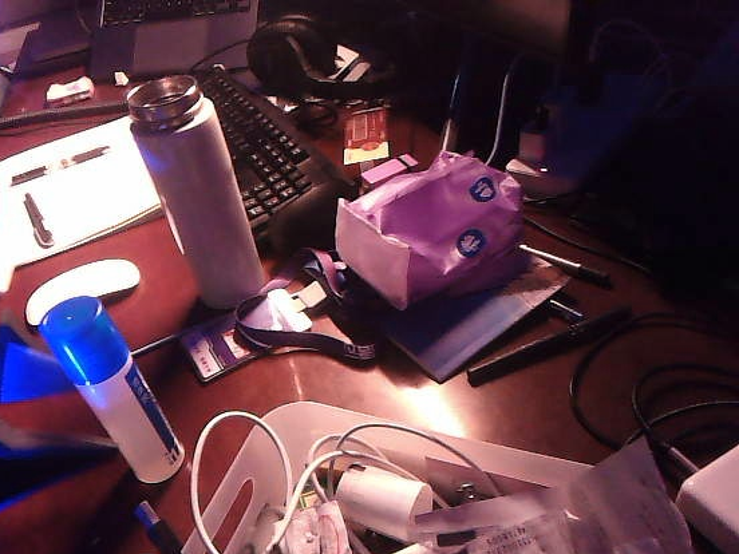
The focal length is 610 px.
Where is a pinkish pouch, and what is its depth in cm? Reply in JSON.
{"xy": [439, 229], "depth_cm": 48.8}
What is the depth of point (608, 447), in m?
0.399
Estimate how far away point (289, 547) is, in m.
0.321
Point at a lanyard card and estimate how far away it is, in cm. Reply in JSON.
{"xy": [225, 348], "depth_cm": 52.6}
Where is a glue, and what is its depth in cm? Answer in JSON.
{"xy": [122, 394], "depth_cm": 38.1}
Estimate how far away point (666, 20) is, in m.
0.659
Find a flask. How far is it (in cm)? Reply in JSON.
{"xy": [197, 188], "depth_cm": 47.8}
